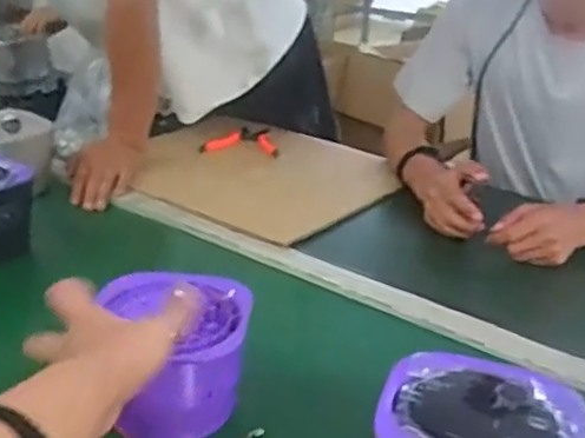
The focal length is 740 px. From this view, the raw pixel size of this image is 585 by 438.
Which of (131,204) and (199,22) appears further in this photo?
(199,22)

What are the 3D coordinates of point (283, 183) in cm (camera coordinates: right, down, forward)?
(-1.4, -5.6, 116.0)

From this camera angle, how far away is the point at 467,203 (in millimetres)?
957

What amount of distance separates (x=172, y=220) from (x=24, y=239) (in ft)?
0.650

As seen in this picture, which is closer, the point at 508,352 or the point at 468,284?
the point at 508,352

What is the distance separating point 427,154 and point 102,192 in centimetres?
50.0

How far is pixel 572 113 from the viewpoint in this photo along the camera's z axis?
1.164 metres

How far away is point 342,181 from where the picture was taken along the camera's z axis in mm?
1175

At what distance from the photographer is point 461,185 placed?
3.270 ft

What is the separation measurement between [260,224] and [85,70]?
1.673ft

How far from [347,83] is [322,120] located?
106.1 cm

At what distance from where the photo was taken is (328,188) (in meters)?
1.144

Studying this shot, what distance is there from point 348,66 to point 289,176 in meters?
1.426

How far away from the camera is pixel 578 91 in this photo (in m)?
1.151

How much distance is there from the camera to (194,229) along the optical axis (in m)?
0.997

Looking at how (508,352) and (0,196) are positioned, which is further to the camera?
(0,196)

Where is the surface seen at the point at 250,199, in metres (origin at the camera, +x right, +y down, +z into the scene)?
(-0.062, -0.029, 1.096)

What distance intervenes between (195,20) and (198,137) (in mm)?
208

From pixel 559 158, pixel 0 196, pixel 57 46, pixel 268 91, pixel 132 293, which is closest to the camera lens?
pixel 132 293

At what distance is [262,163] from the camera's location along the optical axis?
123.4 centimetres

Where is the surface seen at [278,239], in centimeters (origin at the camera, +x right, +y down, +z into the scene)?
(-1.8, 2.8, 99.3)

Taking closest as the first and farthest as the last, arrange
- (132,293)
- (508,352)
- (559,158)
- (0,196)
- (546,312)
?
(132,293) → (508,352) → (0,196) → (546,312) → (559,158)

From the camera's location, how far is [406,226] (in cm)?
105.1
